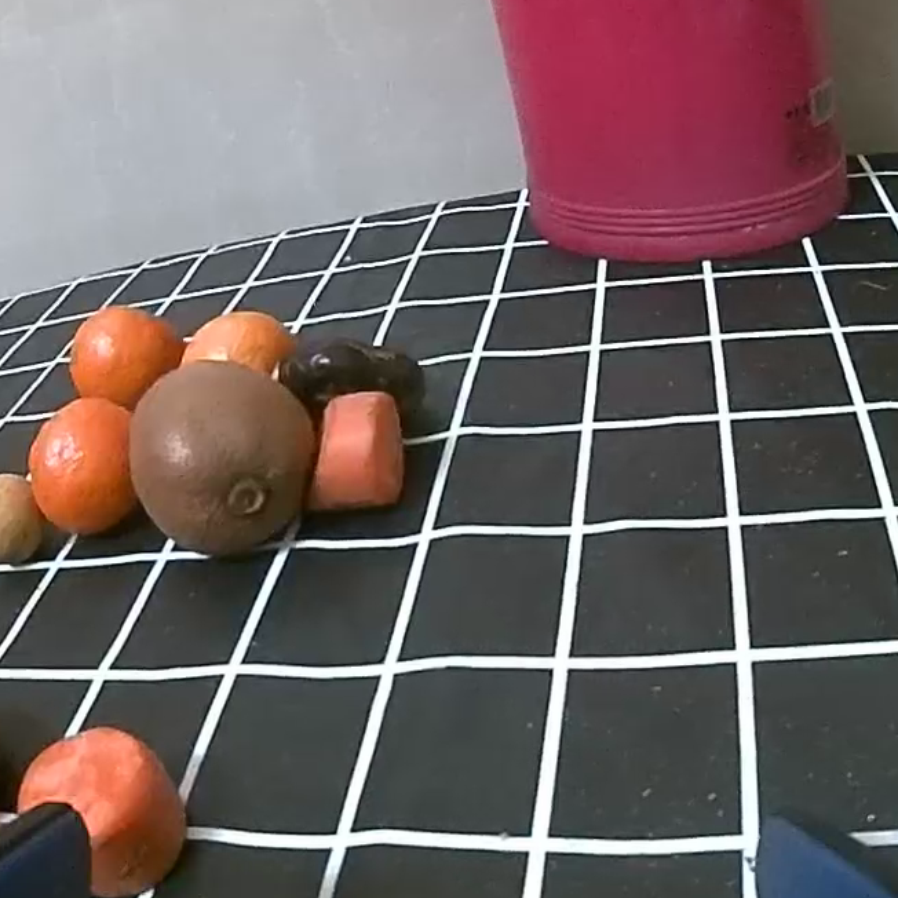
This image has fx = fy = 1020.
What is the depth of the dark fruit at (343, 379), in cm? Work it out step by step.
Real size ~ 4.4 cm
Edges: (278, 371), (426, 391)
Apparent size = sqrt((426 - 278)**2 + (391 - 371)**2) = 149 px
Distance from the camera = focal length * real size / apparent size = 1020 * 4.4 / 149 = 30.1 cm
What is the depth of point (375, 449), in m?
0.265
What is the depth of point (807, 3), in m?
0.310
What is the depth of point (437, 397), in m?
0.321
